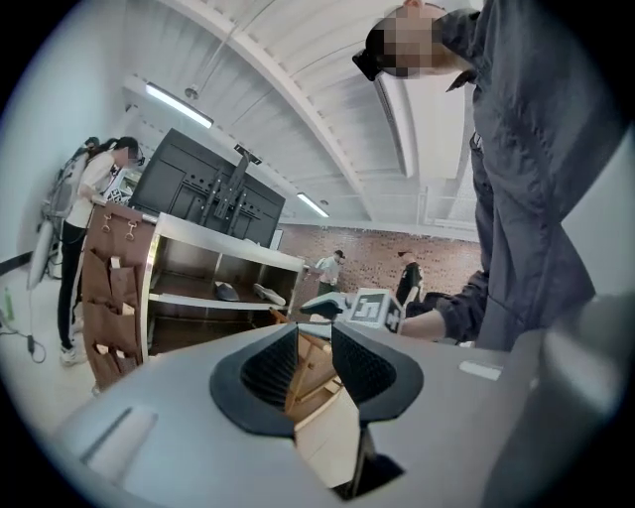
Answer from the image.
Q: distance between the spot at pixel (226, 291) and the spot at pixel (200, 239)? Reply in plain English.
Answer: distance from the spot at pixel (226, 291) to the spot at pixel (200, 239) is roughly 0.31 metres
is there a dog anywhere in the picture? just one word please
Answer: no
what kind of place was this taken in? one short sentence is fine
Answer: it's a big indoor room with a white ceiling and a brick wall at the back.
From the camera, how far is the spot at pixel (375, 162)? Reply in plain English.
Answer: From the viewpoint of this photo, the spot at pixel (375, 162) is 2.20 metres away.
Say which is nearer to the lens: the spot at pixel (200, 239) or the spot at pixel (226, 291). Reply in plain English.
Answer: Of the spot at pixel (200, 239) and the spot at pixel (226, 291), the one in front from the camera's view is the spot at pixel (200, 239).
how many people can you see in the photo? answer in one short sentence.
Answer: there are four people in view.
